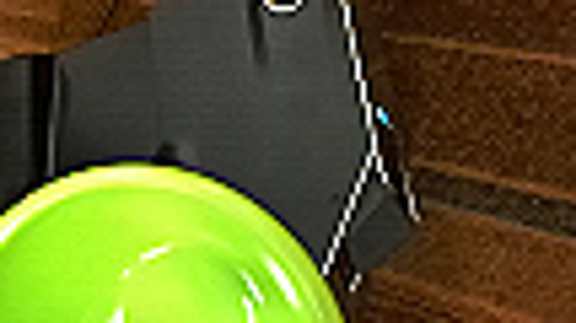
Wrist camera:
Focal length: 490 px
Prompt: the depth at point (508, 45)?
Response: 70.7 cm

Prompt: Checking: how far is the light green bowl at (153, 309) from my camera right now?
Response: 17.0 cm

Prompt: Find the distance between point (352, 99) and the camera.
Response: 46.9 cm

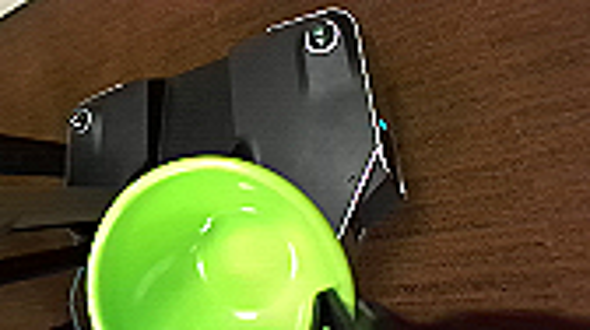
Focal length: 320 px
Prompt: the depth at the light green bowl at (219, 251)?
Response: 17.4 cm

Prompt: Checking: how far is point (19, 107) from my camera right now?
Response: 117.5 cm

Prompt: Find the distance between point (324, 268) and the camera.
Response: 15.5 cm

